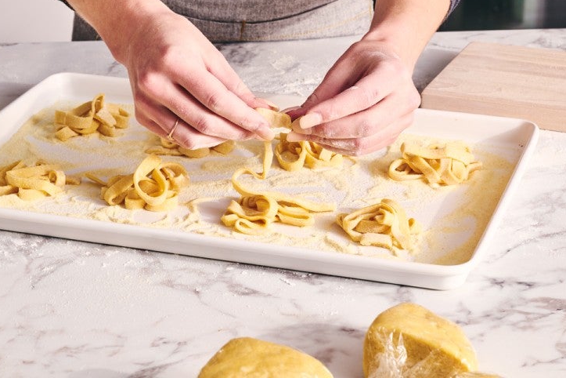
the coiled pasta ribbon at pixel 267,205 how wide
(1) 8 cm
(2) 5 cm
(3) 3 cm
-> 1
